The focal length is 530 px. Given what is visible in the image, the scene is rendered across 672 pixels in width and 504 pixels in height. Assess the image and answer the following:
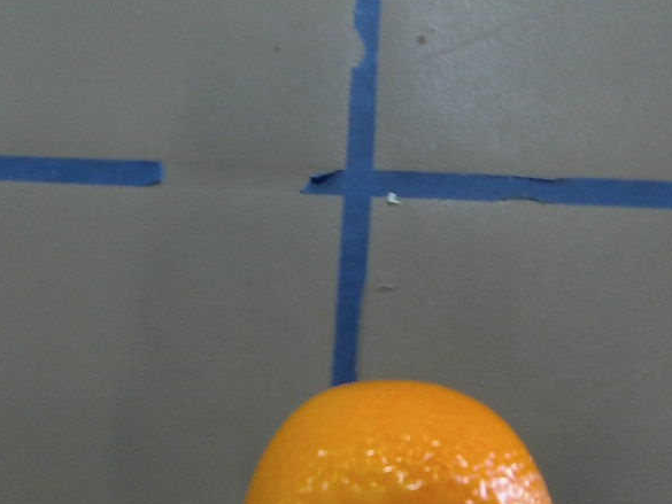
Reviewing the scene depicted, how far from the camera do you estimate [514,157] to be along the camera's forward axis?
18.9 cm

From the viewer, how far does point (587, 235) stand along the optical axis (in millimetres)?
181

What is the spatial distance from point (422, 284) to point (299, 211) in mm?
51

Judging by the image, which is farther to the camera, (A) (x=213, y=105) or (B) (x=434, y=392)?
(A) (x=213, y=105)

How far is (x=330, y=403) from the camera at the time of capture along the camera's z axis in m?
0.128

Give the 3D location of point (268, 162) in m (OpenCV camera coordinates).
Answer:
(-0.025, -0.033, 0.197)

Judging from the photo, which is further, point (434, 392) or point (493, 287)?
point (493, 287)

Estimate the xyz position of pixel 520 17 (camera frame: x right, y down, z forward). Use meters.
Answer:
(0.071, -0.090, 0.201)

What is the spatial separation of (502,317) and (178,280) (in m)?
0.113

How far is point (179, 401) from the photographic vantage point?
18.1 centimetres

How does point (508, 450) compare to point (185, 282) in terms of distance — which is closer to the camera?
point (508, 450)

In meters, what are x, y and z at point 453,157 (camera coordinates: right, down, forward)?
(0.042, -0.034, 0.191)

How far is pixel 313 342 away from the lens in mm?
182

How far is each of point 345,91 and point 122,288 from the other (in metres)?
0.109

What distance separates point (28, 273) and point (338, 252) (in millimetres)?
113

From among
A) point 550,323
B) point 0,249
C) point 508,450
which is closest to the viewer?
point 508,450

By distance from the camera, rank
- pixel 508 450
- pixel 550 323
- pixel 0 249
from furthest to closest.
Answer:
pixel 0 249 → pixel 550 323 → pixel 508 450

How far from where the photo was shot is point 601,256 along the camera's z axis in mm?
180

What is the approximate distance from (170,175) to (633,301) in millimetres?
169

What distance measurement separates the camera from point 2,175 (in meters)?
0.204

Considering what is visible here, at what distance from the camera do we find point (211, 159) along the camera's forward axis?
19.9 centimetres

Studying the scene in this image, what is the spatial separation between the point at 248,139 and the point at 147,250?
5.5cm

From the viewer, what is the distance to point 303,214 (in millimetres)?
191
